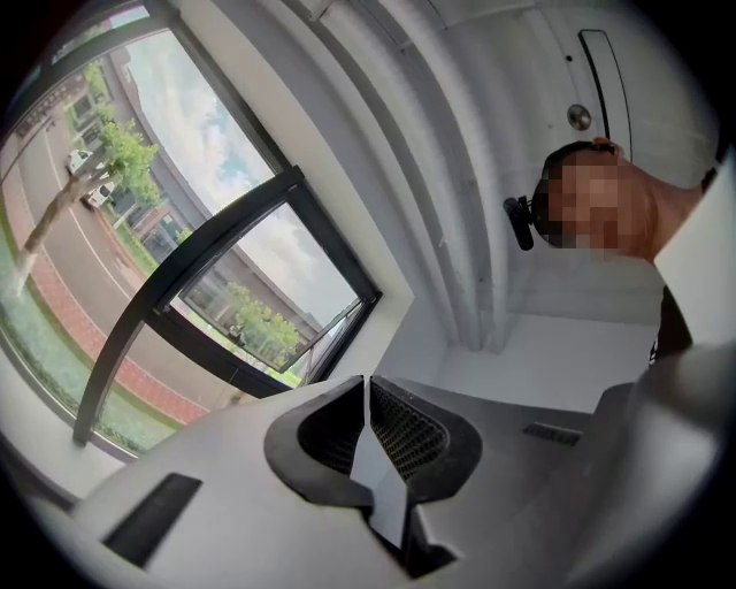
- Find the distance between the spot at (207, 281) and the camera. Measure in cm. Just the number.
= 58.3
- Find the distance between the spot at (231, 173) and the camera. Measure in cm. Just the number.
= 56.7
- Find the distance between the spot at (522, 318) and the camera. Measure in cm. Just the number.
= 149.9
- Find the distance between the spot at (403, 264) and the camera. Measure in cm. Just the number.
= 92.7
